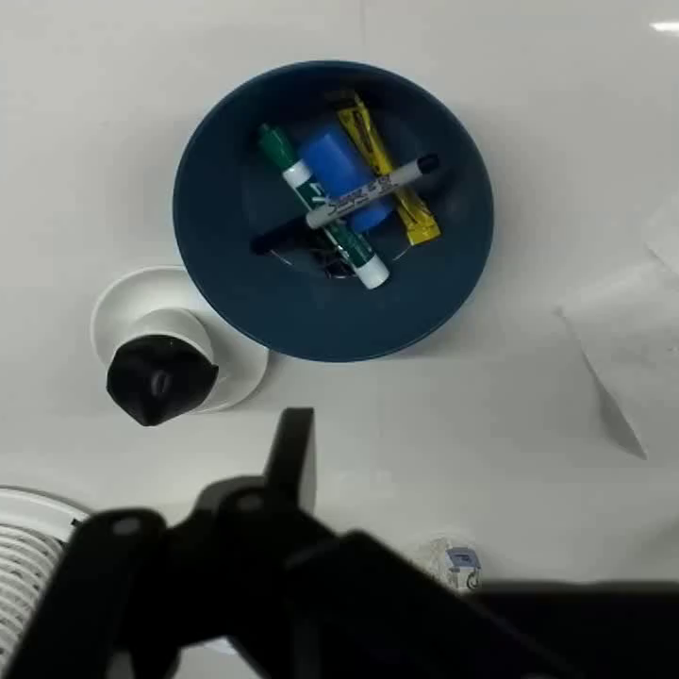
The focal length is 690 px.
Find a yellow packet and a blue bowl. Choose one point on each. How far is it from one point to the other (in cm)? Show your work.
Yellow packet: at (418, 218), depth ≈ 42.4 cm
Blue bowl: at (321, 319), depth ≈ 44.6 cm
Gap across the image ≈ 8.7 cm
Depth gap = 44.6 - 42.4 = 2.2 cm
Total distance = √(gap across the image² + depth gap²) = √(8.7² + 2.2²) = 9.0 cm
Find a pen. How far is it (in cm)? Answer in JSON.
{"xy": [426, 163], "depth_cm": 37.9}
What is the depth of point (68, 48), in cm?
39.4
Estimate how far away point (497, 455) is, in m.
0.560
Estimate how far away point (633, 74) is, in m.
0.405
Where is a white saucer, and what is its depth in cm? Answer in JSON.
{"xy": [154, 289], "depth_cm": 45.6}
